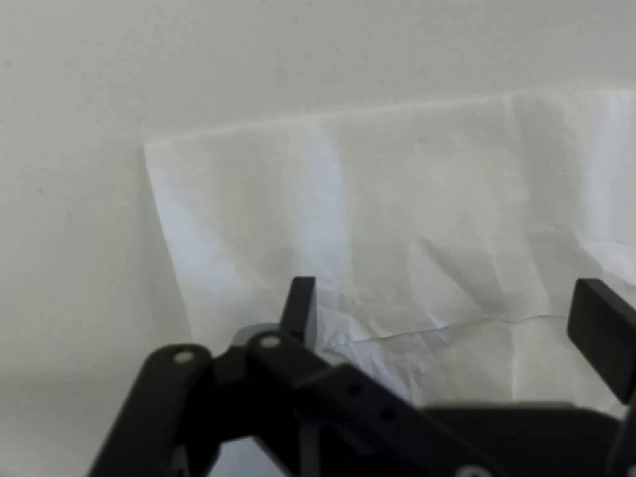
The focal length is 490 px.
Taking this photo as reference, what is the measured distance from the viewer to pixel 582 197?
0.17m

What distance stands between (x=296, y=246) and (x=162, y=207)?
47 mm

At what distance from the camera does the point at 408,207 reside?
0.17 metres

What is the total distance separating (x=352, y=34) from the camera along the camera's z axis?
0.525ft

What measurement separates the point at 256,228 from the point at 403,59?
0.251ft

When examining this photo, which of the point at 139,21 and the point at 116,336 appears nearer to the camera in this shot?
the point at 139,21

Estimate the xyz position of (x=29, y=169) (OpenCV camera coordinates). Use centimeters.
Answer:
(-9.5, -2.3, 16.8)

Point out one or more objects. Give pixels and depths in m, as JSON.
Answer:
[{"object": "towel", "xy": [387, 199], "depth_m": 0.170}]

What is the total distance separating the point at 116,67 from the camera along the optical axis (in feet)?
0.53

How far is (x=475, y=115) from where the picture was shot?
0.543 feet

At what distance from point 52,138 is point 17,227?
3.3 centimetres

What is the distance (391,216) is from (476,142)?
4.0 centimetres

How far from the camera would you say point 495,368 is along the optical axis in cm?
17.7

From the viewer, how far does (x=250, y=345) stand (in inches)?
4.53

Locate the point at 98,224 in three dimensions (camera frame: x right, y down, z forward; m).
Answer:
(-0.075, -0.005, 0.172)

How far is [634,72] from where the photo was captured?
0.16 m
